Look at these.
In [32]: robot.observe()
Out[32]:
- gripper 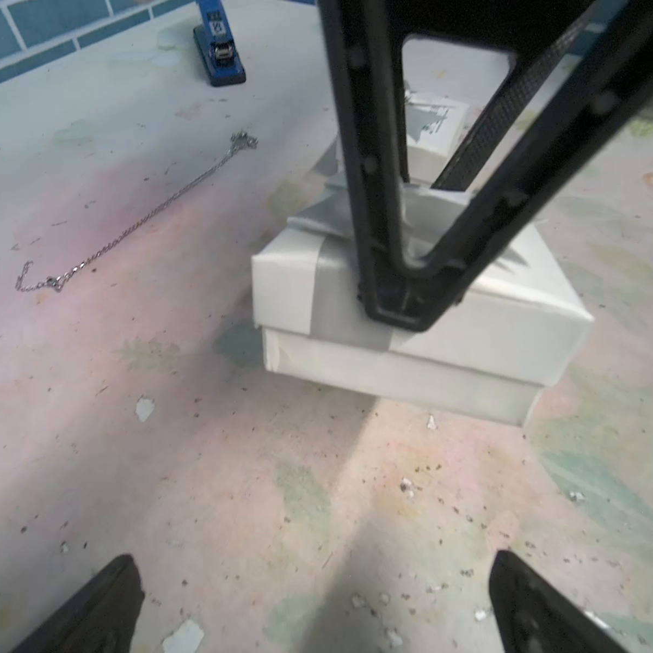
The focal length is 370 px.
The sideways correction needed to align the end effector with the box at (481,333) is 4.0 centimetres right.
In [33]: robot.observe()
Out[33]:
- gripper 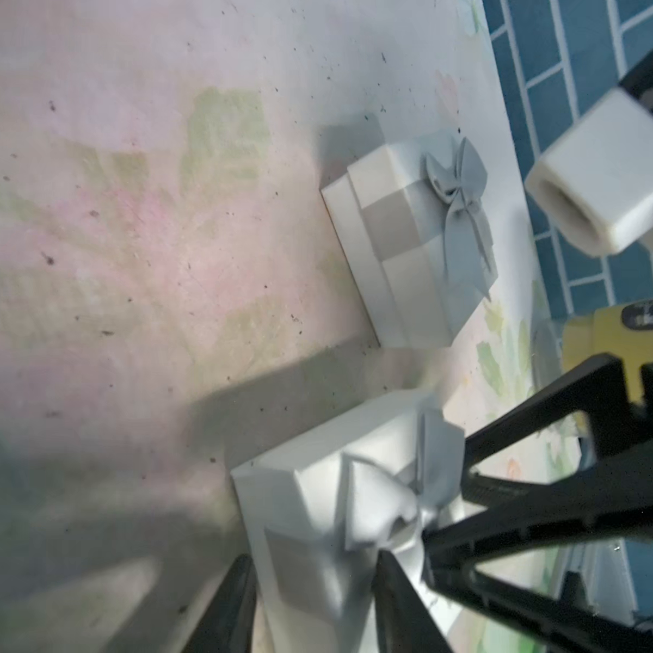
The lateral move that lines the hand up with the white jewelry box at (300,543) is 0.3 centimetres left.
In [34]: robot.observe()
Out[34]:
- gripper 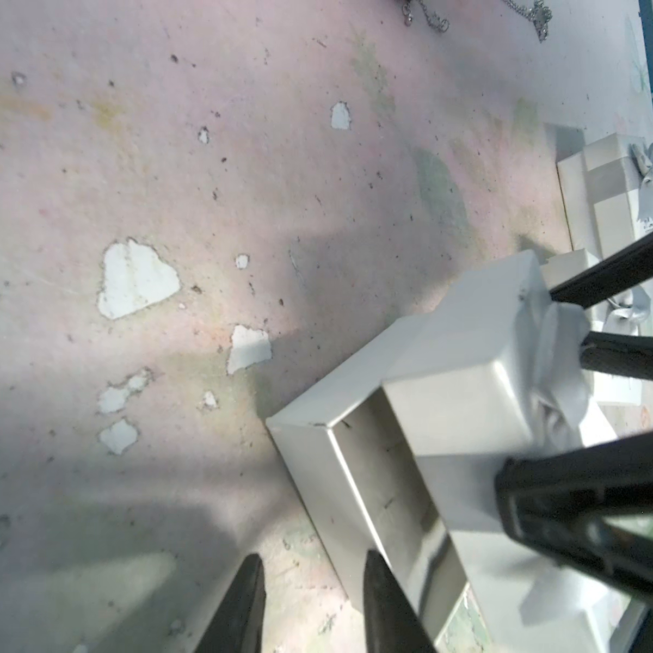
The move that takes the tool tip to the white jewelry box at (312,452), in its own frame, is 0.0 centimetres left, 2.1 centimetres up and 1.4 centimetres forward.
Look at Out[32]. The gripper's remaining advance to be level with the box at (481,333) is 1.8 centimetres.
